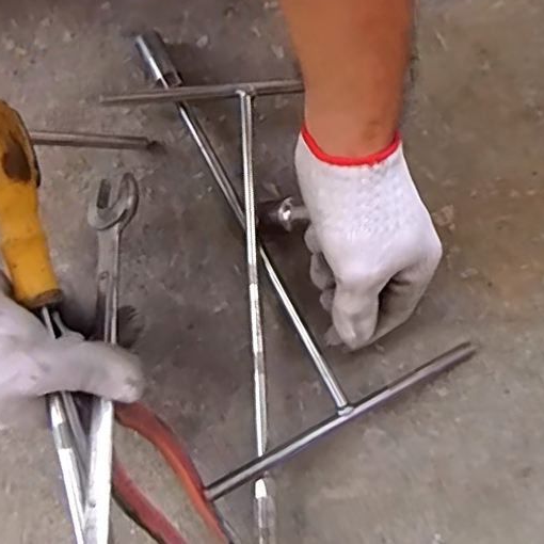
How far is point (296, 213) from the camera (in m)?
0.400
